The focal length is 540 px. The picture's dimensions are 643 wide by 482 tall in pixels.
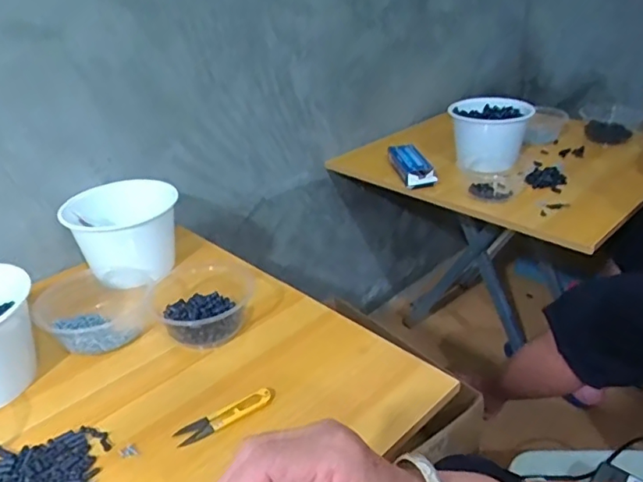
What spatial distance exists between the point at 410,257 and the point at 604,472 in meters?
0.742

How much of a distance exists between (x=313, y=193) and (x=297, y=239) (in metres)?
0.100

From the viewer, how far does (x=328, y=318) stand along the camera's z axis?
66.7 cm

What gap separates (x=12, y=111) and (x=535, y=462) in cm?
83.4

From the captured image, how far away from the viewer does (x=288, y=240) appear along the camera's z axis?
3.616ft

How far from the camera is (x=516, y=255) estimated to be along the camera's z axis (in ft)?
4.044

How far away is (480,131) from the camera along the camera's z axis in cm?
88.1

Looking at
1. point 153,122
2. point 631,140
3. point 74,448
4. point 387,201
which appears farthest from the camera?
point 387,201

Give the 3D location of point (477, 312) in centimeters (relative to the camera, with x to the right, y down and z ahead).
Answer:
(37.0, 16.9, 127.5)

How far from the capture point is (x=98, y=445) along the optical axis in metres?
0.531

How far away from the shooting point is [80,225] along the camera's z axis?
2.412 ft

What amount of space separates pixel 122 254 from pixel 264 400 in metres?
0.330

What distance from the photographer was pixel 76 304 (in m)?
0.697

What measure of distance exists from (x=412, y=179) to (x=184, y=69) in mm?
413

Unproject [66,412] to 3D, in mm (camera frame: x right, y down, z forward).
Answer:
(-274, 184, 581)

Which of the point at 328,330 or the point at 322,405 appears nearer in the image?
the point at 322,405

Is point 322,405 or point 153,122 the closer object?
point 322,405

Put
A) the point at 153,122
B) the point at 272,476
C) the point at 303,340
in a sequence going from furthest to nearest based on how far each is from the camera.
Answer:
the point at 153,122 > the point at 303,340 > the point at 272,476

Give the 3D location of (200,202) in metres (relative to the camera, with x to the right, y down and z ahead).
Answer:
(-0.209, -0.067, 0.937)

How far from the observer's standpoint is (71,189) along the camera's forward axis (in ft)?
2.556

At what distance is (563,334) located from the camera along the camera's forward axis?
0.816 metres

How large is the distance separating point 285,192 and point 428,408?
0.585 m

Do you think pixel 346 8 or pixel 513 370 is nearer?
pixel 513 370
